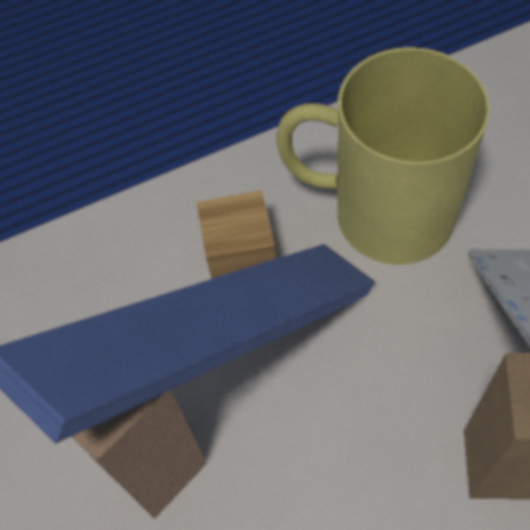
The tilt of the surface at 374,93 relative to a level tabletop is 89°.
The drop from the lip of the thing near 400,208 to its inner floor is 10.5 cm.
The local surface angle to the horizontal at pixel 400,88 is 89°.
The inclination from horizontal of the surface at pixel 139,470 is 90°.
